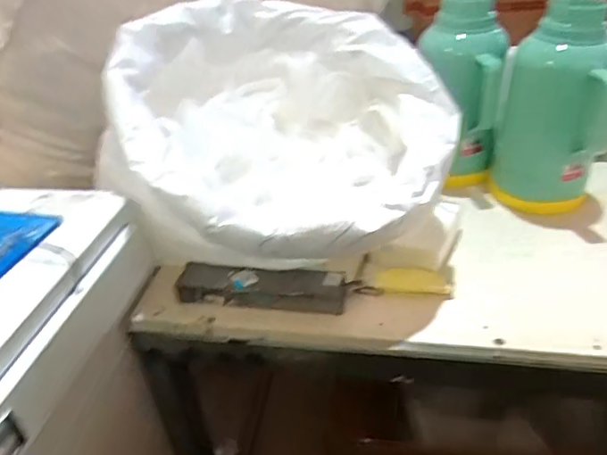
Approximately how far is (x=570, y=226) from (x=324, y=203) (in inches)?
13.88

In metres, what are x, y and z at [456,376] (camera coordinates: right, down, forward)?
(0.171, 0.167, 0.580)

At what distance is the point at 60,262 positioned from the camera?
52.5 cm

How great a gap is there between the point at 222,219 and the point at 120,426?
1.626 feet

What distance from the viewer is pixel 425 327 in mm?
572

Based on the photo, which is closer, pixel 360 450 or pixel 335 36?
pixel 335 36

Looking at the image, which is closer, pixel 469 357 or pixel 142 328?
pixel 469 357

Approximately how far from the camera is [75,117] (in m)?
0.93

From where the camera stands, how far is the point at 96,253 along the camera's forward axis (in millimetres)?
558

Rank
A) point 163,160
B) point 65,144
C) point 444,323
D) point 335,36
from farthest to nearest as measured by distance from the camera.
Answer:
1. point 65,144
2. point 335,36
3. point 444,323
4. point 163,160

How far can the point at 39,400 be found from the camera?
2.543 feet

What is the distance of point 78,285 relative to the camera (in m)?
0.53

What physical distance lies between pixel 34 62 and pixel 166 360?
1.879 feet

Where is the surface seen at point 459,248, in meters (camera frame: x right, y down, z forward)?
(0.203, 0.027, 0.677)

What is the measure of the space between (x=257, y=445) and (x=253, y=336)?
0.32 m

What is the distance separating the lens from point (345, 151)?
630mm

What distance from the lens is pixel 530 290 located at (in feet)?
2.03

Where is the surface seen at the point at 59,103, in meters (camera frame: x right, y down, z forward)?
(-0.430, -0.218, 0.916)

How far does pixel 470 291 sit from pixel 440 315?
57mm

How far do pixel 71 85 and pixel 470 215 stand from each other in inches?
27.50

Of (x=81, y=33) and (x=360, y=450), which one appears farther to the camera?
(x=81, y=33)

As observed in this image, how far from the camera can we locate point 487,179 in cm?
79.4

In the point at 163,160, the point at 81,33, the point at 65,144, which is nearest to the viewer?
the point at 163,160
